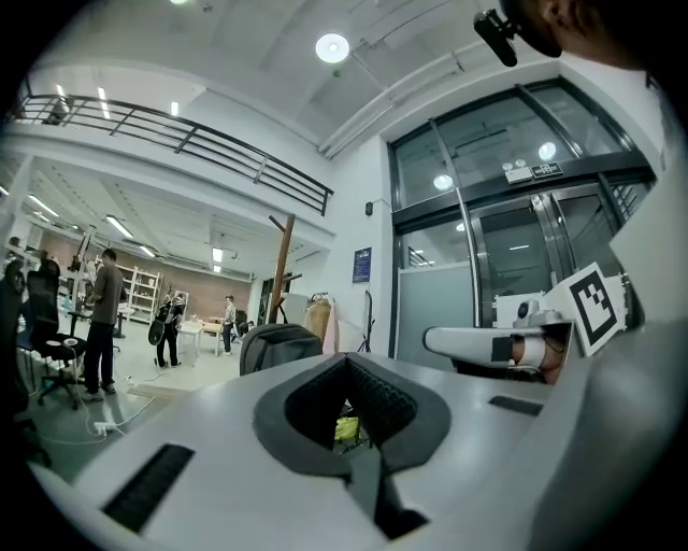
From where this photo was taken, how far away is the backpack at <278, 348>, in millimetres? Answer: 475 mm.
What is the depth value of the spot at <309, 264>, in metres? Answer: 3.215 m.
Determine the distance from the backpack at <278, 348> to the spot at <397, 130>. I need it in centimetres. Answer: 364.0 cm.
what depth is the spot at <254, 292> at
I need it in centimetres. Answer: 591.5 cm.
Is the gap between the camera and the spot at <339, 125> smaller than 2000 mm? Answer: No.
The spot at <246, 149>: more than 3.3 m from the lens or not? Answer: No.
